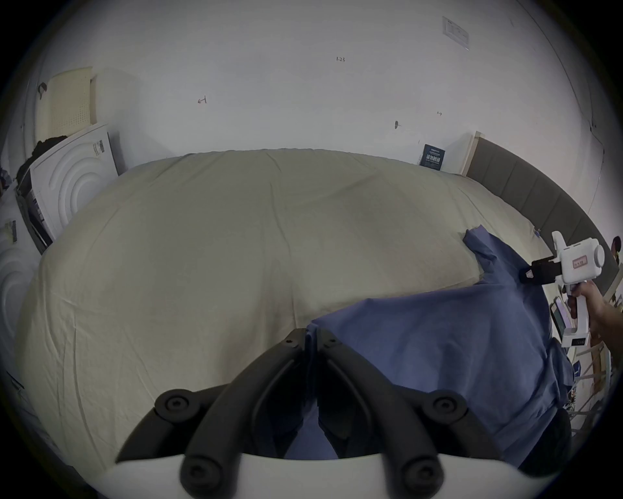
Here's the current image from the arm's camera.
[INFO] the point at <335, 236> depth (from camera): 28.3 cm
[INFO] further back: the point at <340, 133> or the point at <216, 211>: the point at <340, 133>
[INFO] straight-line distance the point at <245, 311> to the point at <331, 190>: 31.8 cm
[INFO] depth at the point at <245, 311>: 18.3 cm
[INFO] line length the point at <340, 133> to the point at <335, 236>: 75.6 cm
